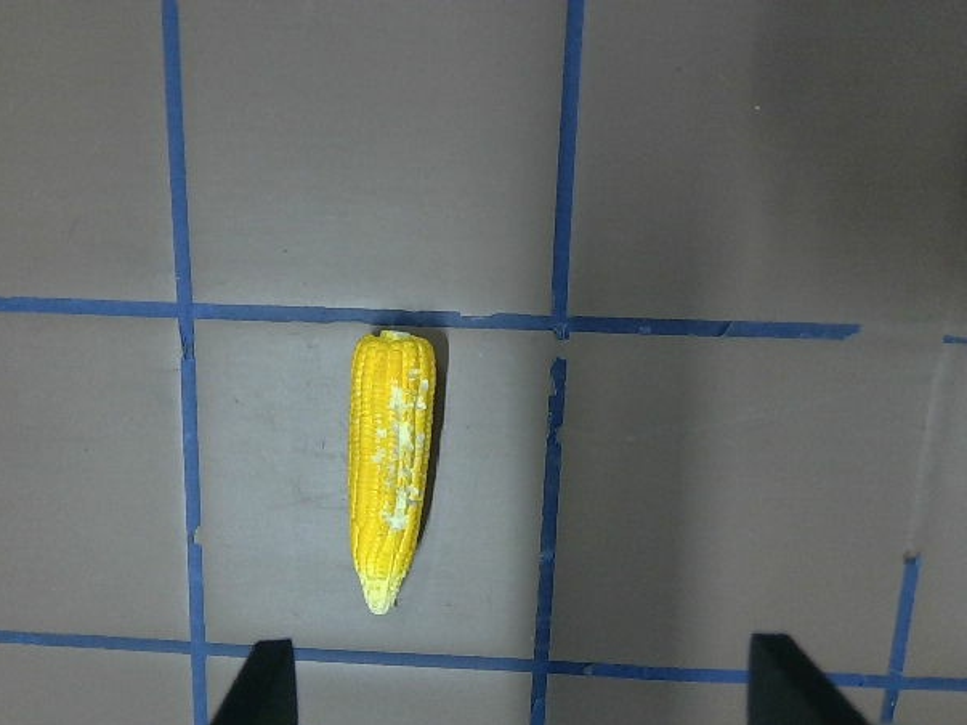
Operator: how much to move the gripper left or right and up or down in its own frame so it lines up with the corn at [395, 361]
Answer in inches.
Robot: 2.0 inches left / 1.6 inches up
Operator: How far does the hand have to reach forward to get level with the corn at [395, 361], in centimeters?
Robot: about 27.9 centimeters
